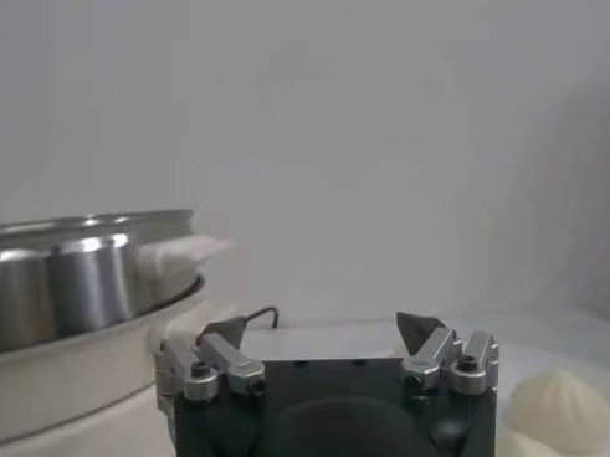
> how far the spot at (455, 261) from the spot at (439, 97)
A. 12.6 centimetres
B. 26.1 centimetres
B
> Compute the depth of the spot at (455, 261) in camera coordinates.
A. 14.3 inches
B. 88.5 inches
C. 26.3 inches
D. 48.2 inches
C
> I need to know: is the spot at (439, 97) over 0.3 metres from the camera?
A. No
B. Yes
B
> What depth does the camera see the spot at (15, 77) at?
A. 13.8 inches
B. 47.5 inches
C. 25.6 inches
C
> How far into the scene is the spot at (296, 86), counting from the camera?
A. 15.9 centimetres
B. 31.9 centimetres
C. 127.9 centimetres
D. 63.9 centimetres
D
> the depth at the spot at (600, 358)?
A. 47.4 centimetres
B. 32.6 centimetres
A
